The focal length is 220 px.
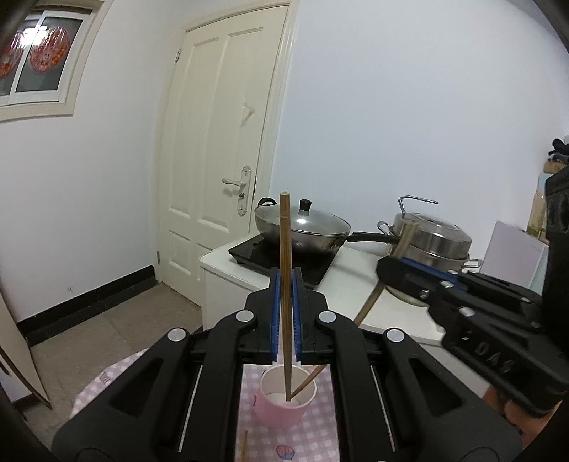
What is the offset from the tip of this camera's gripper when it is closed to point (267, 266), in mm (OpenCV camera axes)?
(-50, 91, 451)

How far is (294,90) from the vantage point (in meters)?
0.882

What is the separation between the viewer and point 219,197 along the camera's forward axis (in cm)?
115.4

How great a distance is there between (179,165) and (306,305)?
140.0cm

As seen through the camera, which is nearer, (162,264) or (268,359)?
(268,359)

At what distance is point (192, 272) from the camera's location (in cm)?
138.2

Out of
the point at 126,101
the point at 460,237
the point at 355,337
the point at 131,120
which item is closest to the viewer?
the point at 355,337

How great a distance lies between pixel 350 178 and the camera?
87.1 cm

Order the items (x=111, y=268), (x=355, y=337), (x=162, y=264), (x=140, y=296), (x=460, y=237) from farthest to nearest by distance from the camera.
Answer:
(x=162, y=264), (x=140, y=296), (x=111, y=268), (x=460, y=237), (x=355, y=337)

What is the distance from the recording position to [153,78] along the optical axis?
1.107m

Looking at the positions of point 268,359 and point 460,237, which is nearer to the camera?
point 268,359

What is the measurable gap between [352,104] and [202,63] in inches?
38.52

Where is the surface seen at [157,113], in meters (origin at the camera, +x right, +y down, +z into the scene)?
(-0.928, -0.762, 1.248)

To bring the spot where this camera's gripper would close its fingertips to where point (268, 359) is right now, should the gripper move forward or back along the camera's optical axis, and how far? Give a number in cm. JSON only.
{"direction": "back", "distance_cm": 6.4}

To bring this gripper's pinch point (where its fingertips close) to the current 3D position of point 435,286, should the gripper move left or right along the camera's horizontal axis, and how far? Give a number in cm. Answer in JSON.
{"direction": "right", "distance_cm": 7.8}

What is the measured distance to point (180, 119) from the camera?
118.6 centimetres

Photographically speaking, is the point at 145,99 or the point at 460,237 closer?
the point at 460,237

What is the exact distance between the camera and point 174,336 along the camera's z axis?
0.061 metres

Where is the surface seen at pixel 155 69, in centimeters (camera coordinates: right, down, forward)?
(-93.0, -106.7, 108.5)

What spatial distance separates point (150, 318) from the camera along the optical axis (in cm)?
115.2

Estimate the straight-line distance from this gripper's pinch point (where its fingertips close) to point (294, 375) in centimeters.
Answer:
23.6

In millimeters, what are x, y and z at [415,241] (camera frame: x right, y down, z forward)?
(354, 61, 528)

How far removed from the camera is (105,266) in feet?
3.765

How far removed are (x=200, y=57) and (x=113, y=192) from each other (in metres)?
1.051

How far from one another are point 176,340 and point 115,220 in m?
1.608

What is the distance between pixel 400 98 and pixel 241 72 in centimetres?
80.0

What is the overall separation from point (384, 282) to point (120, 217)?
1644 mm
